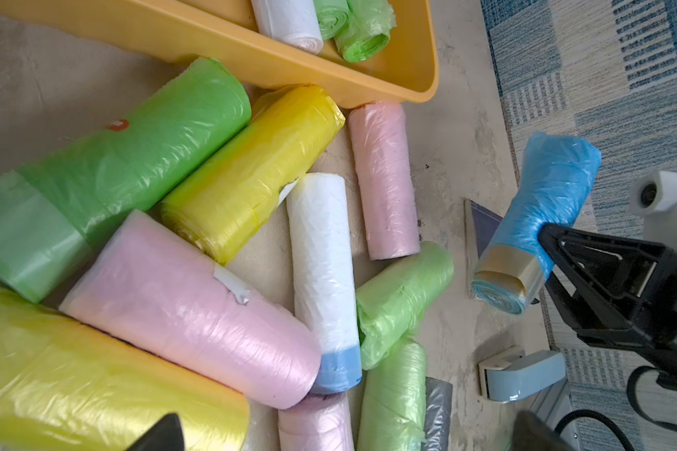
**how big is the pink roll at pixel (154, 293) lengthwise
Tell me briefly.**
It measures roughly 4.9 in.

